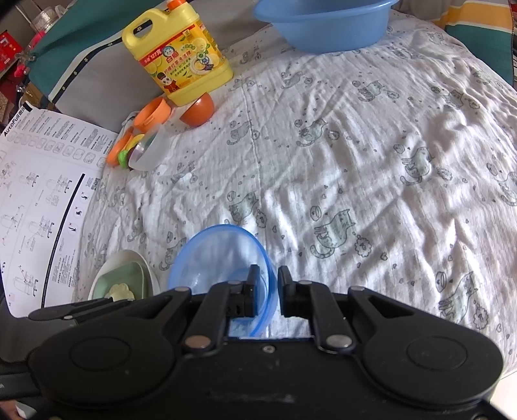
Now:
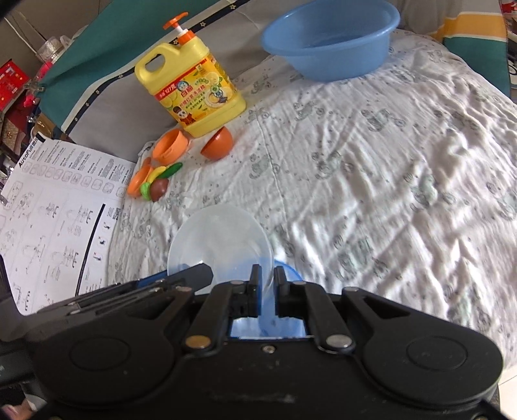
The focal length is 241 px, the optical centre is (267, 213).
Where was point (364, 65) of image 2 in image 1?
[359, 38]
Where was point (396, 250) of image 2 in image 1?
[382, 226]
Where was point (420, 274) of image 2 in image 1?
[409, 255]
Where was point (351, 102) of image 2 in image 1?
[341, 73]
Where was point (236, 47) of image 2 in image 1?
[228, 18]
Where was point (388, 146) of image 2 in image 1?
[379, 116]
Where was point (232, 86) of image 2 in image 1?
[220, 54]
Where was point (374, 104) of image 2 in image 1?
[367, 76]
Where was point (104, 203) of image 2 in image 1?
[84, 172]
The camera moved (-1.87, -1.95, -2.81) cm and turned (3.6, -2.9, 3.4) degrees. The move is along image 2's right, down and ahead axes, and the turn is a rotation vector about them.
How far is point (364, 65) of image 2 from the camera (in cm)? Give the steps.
In image 1: (359, 38)
Lens distortion: too large to triangulate
Depth by eye ≈ 32.9 cm
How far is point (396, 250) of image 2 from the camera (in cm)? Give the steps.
In image 1: (382, 226)
Lens distortion: too large to triangulate
Depth by eye ≈ 20.8 cm
